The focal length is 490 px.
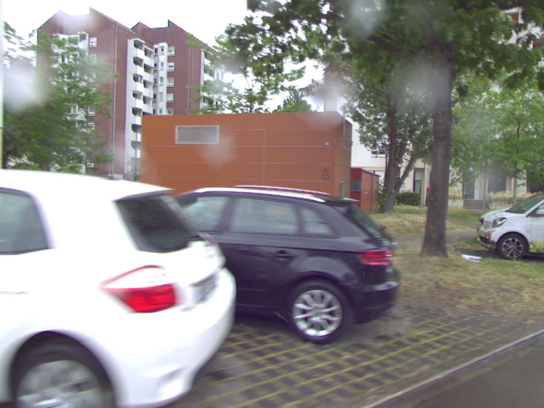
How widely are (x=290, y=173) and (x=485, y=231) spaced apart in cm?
673

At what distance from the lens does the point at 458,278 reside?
7516mm

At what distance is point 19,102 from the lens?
25.2m

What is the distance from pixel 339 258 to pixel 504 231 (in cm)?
776

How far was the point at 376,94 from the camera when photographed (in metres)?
17.4

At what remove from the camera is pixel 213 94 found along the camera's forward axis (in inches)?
905

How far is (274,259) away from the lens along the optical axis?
4.92 metres

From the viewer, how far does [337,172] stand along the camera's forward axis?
16476 mm

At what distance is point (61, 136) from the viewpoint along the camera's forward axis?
1051 inches

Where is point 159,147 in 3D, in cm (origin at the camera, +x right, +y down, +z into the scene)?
(-420, -201, 1828)

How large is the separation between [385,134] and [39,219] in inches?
626

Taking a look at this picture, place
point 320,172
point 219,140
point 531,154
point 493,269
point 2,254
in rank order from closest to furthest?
point 2,254, point 493,269, point 320,172, point 219,140, point 531,154

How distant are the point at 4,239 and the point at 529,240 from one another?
1095cm

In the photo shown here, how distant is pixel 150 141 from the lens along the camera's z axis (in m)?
18.4

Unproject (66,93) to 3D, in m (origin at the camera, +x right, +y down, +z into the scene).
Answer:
(-10.76, -5.59, 25.48)

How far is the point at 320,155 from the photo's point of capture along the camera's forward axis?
1639 centimetres

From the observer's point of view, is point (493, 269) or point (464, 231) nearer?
point (493, 269)

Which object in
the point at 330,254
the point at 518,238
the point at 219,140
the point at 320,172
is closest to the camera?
the point at 330,254

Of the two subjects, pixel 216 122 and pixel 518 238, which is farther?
pixel 216 122

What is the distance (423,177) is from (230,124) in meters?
28.2

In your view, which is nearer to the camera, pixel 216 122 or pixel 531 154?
pixel 216 122

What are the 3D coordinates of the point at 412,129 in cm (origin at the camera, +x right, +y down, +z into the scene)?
(522, -267, 1842)

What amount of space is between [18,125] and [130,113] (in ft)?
180
